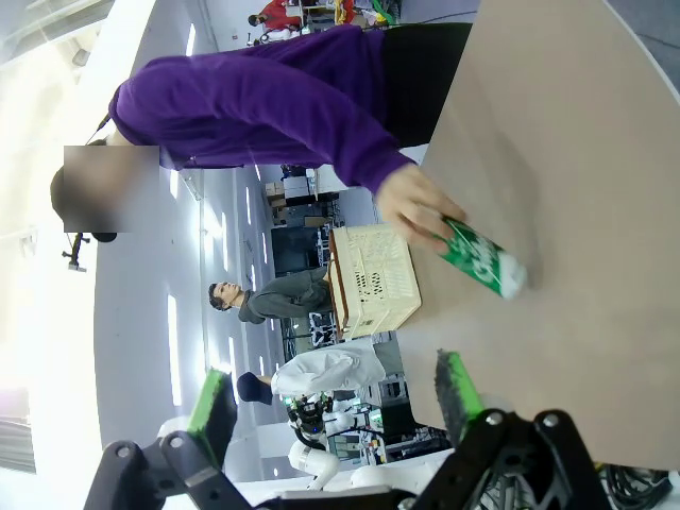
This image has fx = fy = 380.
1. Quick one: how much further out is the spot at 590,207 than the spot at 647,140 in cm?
9.6 cm.
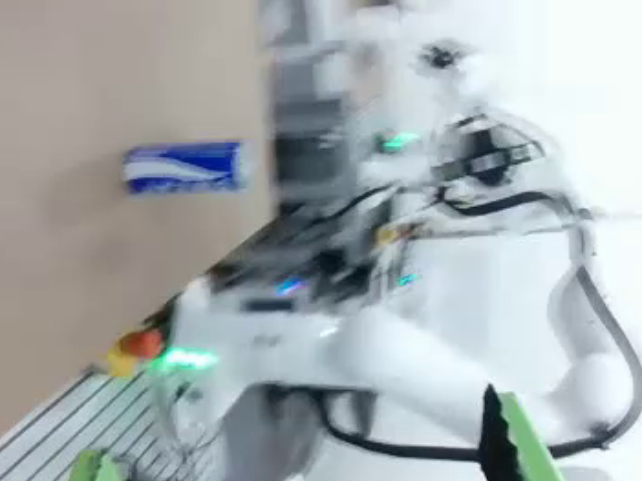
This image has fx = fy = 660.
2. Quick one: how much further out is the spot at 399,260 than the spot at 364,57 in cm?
60.1 cm.
